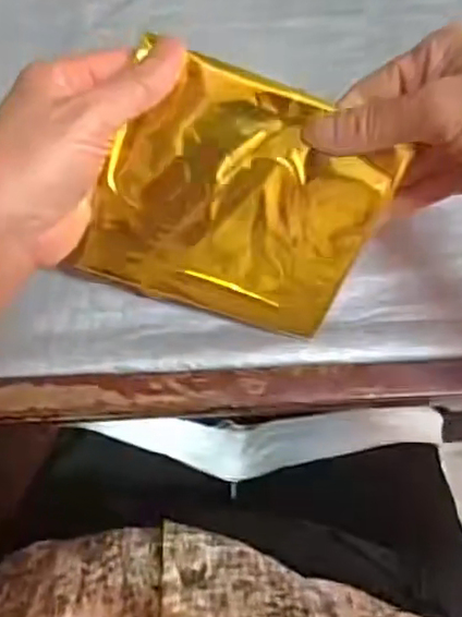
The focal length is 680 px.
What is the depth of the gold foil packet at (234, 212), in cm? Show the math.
Edges: (109, 149), (360, 254)
Actual size ~ 14.0 cm
Apparent size = sqrt((360 - 109)**2 + (254 - 149)**2) = 272 px
Distance from the camera = focal length * actual size / apparent size = 680 * 14.0 / 272 = 35.0 cm
